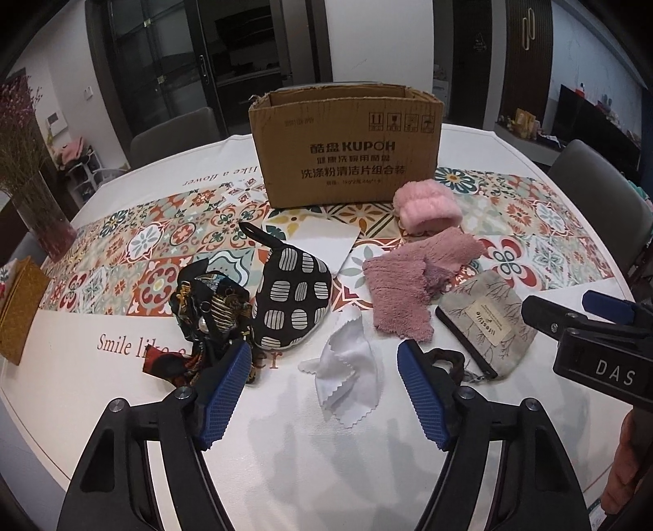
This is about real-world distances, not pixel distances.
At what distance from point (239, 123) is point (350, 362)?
364.8 cm

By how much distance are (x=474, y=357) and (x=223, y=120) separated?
1768 mm

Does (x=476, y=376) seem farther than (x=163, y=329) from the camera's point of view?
No

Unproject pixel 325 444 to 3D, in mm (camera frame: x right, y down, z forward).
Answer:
(2, 130, 165)

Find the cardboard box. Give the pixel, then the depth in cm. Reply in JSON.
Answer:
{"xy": [347, 151], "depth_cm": 27.4}

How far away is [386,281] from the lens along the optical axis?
0.755 feet

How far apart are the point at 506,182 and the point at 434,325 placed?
1.231 feet

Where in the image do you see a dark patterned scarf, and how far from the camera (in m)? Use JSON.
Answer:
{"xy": [212, 311], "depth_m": 0.186}

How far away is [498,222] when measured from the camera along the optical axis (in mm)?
301

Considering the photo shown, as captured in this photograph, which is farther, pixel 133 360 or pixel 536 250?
pixel 536 250

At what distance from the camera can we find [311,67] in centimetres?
111.1

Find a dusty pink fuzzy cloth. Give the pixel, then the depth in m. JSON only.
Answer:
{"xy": [408, 286], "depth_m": 0.226}

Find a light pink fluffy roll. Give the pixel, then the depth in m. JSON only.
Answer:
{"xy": [427, 206], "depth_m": 0.259}

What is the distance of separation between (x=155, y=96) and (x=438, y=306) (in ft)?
6.51

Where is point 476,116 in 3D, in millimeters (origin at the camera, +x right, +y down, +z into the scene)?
(1780, -1882, 2077)

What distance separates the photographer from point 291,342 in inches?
8.20

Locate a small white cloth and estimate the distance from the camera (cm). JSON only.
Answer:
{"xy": [347, 376], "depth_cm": 17.7}

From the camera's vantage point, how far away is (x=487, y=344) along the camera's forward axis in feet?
0.62

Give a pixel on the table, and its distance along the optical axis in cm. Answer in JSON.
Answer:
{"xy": [286, 449], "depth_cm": 16.4}

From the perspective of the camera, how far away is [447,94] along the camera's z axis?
2466mm

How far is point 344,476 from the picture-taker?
0.15 m

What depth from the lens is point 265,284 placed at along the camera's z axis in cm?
18.8
